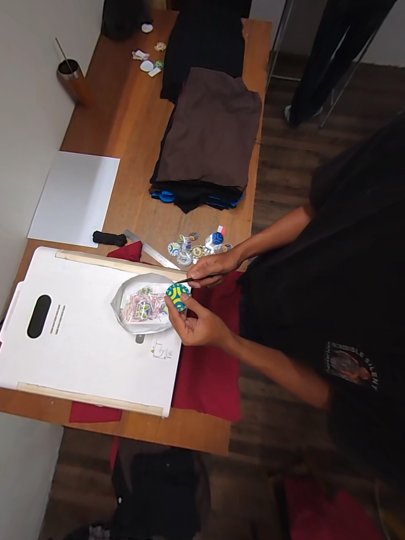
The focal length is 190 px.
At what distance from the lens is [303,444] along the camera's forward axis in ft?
4.636

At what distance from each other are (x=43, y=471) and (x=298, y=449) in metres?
1.700

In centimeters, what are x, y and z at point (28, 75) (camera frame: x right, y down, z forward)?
(-68.1, -76.1, 68.4)

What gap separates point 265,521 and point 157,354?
1.492 metres

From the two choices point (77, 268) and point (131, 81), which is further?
point (131, 81)

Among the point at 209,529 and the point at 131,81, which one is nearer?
the point at 131,81

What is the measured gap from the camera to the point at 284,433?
143.2 centimetres

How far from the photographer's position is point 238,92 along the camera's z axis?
0.781m

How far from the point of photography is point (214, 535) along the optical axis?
1.285 meters

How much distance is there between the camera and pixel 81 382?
545 millimetres

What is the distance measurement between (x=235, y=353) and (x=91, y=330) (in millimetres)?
429

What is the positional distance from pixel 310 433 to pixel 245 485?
0.538 meters

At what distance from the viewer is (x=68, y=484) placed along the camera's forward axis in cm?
134.8

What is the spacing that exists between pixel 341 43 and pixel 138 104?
1.611m

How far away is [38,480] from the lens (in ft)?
4.223

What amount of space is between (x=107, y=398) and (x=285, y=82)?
2.816 meters

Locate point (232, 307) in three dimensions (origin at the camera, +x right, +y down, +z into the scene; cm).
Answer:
(11.3, 14.0, 76.9)

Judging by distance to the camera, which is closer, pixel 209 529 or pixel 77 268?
pixel 77 268

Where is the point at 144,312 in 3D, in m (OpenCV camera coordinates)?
(-0.171, 0.120, 0.562)

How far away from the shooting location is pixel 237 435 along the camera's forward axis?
139.8 cm

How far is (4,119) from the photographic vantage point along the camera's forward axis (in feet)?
2.237

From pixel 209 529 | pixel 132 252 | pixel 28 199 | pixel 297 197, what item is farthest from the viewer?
pixel 297 197

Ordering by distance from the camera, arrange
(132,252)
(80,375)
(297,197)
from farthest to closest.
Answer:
(297,197) > (132,252) > (80,375)
